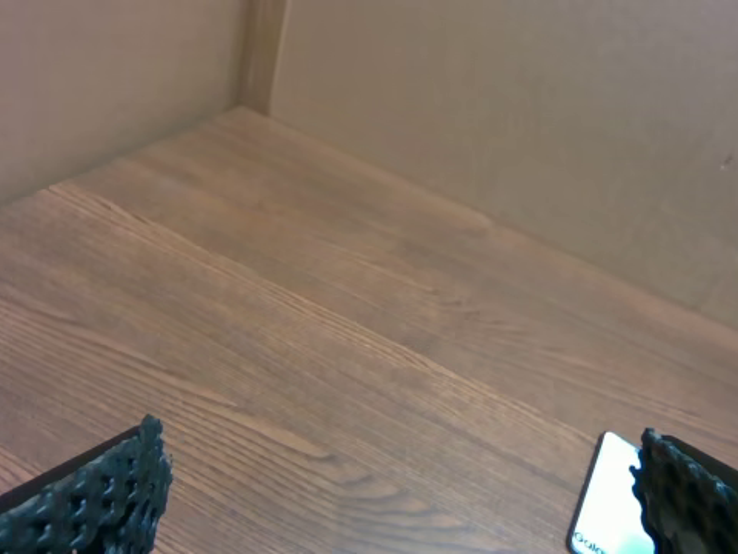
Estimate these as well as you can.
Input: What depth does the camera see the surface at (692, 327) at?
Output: around 29.3in
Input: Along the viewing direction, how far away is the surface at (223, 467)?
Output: around 16.2in
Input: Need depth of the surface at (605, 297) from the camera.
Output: around 29.3in
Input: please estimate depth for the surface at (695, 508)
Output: around 3.0in
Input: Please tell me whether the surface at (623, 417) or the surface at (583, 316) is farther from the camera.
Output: the surface at (583, 316)
